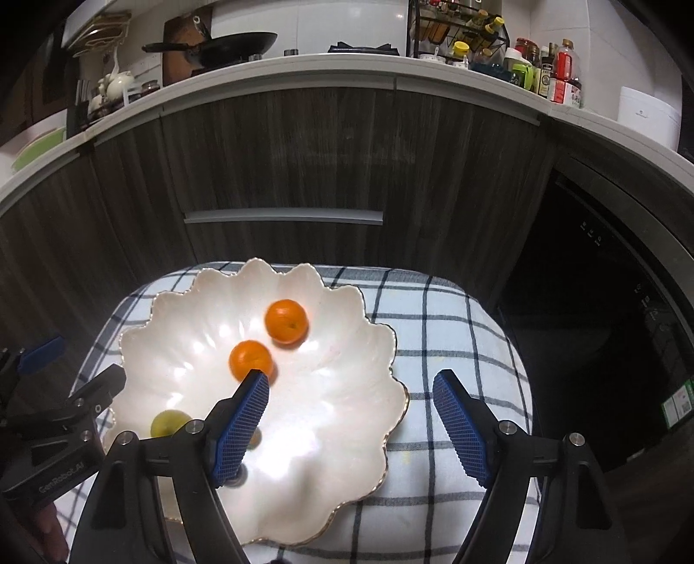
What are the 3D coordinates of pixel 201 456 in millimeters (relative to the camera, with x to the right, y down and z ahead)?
(-44, 47, 60)

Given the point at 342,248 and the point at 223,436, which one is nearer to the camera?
the point at 223,436

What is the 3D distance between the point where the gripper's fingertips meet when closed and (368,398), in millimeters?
100

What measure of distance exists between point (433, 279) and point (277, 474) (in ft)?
1.017

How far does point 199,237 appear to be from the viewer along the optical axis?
702mm

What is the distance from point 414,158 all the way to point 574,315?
0.487 metres

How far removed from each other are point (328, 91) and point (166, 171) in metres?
0.480

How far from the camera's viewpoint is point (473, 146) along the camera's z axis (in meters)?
0.486

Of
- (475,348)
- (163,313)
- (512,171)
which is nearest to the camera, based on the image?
(163,313)

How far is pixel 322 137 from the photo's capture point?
0.508m

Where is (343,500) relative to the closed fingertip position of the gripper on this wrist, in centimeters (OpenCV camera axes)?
(-0.5, 9.4, 0.8)

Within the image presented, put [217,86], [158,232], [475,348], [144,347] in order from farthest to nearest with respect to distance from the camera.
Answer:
[158,232], [217,86], [475,348], [144,347]

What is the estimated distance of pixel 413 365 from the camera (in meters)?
0.275

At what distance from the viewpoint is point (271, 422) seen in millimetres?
221

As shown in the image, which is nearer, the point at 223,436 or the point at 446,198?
the point at 223,436

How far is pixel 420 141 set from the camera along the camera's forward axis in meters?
0.497

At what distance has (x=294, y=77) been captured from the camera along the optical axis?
0.405m

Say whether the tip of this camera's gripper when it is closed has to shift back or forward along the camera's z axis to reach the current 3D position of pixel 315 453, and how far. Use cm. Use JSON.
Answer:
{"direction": "forward", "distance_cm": 7.2}

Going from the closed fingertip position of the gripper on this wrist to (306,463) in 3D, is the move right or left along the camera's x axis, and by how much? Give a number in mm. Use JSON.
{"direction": "left", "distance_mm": 39}

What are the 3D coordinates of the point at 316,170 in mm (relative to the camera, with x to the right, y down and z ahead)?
(-77, -295, 565)

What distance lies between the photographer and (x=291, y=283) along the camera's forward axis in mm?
290

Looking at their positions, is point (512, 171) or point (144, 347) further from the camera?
point (512, 171)

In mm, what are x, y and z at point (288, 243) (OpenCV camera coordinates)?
(-168, -150, 707)

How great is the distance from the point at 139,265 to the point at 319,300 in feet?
3.068

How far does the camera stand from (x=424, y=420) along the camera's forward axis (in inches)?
9.03

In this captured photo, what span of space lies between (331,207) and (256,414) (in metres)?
0.598

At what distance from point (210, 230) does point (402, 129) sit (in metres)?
0.576
